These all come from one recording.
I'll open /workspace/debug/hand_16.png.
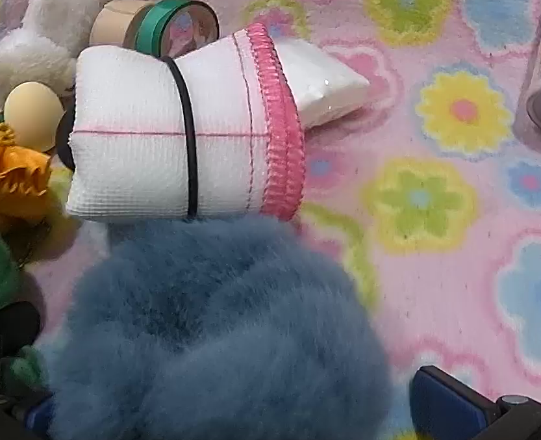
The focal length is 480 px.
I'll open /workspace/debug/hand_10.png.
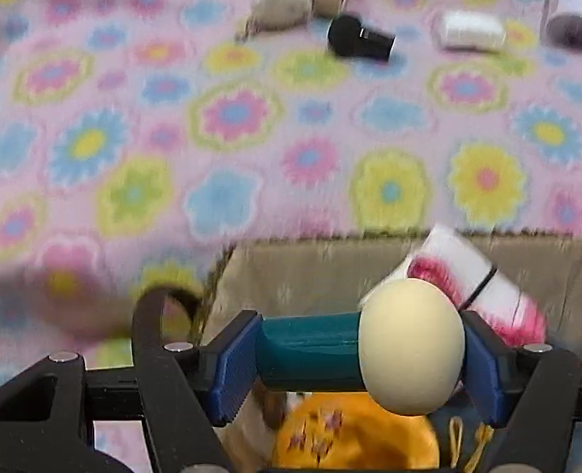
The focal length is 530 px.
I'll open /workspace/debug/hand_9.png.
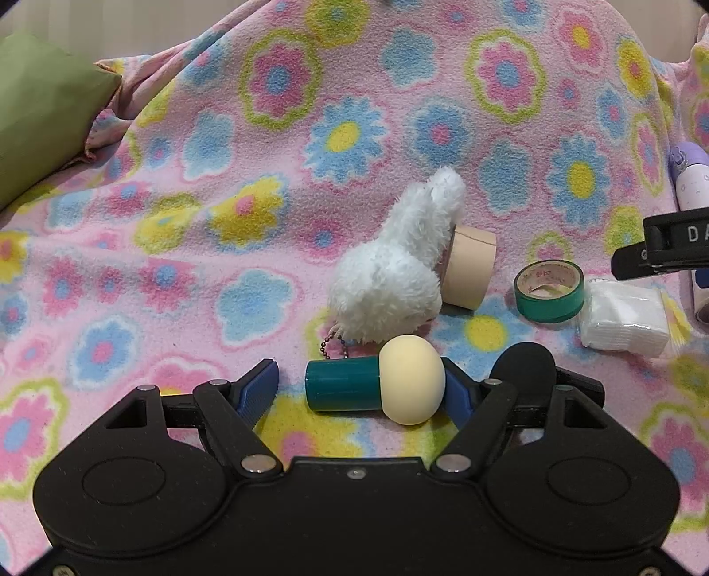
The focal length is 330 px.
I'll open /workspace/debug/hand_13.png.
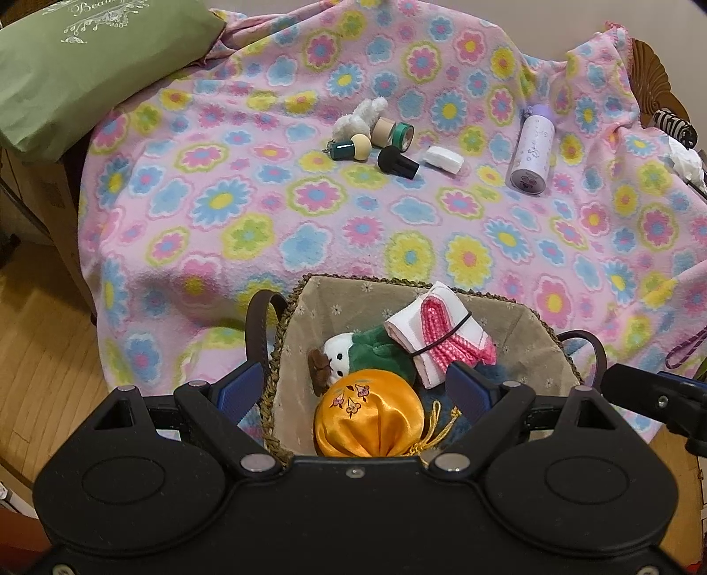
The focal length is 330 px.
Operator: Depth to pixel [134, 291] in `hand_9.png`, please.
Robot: Approx. 0.177 m
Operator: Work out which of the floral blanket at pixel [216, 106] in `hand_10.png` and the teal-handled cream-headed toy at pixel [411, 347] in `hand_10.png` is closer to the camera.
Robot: The teal-handled cream-headed toy
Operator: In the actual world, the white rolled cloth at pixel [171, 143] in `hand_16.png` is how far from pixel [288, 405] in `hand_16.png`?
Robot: Approx. 0.091 m
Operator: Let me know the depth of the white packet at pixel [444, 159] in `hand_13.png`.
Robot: Approx. 0.454 m
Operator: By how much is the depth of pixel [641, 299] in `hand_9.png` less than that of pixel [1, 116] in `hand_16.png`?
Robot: 0.073 m
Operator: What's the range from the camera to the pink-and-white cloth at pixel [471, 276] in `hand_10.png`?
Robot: Approx. 0.251 m
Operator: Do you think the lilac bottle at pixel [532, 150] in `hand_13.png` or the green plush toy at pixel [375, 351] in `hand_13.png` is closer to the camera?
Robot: The green plush toy
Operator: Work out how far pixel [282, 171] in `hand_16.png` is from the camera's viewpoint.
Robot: Approx. 0.156 m
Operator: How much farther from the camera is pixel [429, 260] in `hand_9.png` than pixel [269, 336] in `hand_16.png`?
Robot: 0.058 m
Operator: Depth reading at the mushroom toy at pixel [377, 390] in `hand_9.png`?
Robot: Approx. 0.127 m
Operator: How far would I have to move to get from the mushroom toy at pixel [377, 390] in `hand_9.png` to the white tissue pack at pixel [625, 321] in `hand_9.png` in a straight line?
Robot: Approx. 0.151 m
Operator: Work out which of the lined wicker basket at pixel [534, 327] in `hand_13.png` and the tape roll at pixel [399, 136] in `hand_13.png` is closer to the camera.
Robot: The lined wicker basket
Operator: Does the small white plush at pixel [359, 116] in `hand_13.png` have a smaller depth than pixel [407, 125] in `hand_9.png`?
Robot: No
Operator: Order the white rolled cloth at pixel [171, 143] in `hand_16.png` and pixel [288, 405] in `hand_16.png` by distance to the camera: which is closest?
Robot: Pixel [288, 405] in `hand_16.png`
